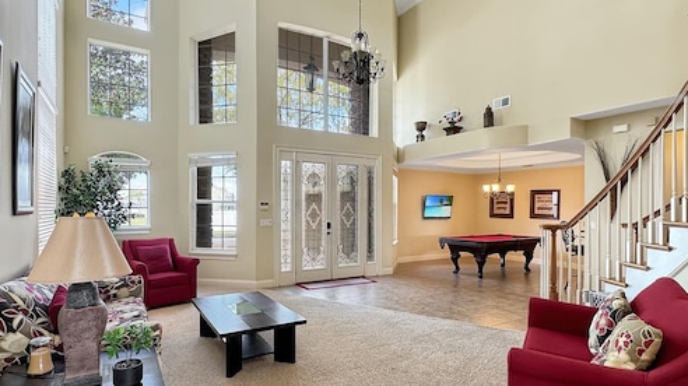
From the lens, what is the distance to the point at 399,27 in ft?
30.1

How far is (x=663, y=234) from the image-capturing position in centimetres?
306

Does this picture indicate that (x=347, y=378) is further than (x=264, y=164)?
No

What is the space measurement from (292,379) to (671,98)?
5373 millimetres

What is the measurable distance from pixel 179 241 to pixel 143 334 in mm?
4807

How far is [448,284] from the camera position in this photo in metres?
6.58

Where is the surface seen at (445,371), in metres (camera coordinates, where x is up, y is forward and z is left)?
(-1.43, 3.10, -0.81)

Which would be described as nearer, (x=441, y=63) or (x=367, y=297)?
(x=367, y=297)

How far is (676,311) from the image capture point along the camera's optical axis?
6.78 feet

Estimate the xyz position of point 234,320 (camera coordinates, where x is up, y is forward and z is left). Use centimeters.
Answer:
(-108, 324, 93)

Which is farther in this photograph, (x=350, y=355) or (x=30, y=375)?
(x=350, y=355)

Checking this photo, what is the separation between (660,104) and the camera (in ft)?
16.7

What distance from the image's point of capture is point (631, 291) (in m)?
3.34

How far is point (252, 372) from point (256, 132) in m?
3.98

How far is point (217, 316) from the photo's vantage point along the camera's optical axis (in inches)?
132

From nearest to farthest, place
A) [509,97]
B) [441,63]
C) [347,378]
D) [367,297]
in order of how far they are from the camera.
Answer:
[347,378], [367,297], [509,97], [441,63]

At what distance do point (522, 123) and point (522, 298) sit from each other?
2.77 m

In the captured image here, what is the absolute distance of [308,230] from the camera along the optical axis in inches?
262

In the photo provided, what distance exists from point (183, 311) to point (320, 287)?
2158 millimetres

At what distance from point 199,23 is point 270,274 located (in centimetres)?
436

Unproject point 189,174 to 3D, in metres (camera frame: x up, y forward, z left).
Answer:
(0.31, 6.46, 2.59)

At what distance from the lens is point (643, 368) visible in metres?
1.89

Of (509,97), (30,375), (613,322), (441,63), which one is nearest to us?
(30,375)
